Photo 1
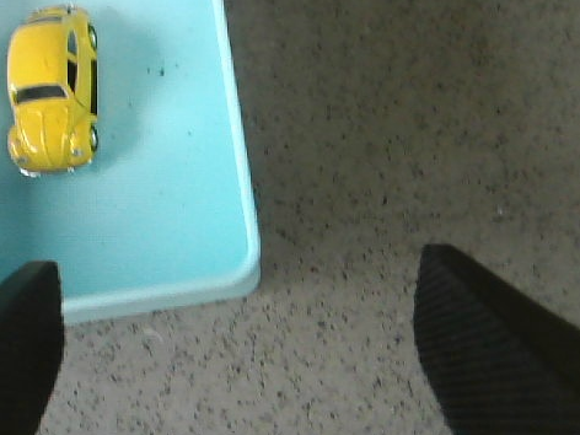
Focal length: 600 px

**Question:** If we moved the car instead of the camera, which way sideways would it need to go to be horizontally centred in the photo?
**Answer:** right

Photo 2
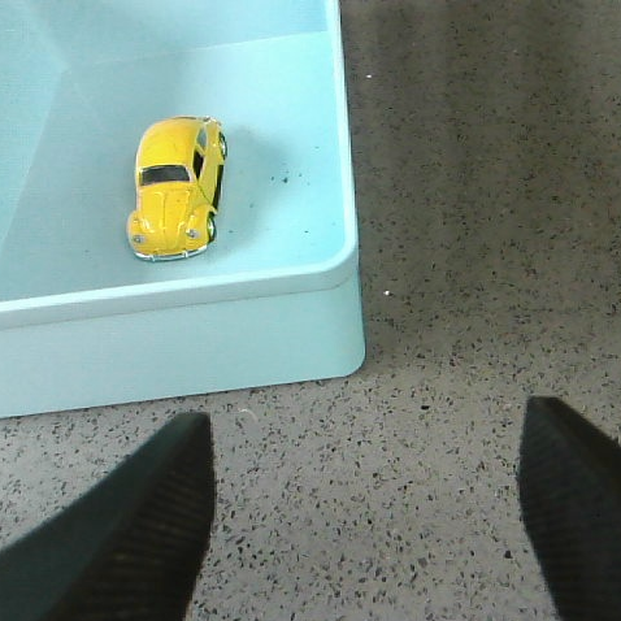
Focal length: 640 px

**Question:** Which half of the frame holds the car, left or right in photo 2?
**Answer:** left

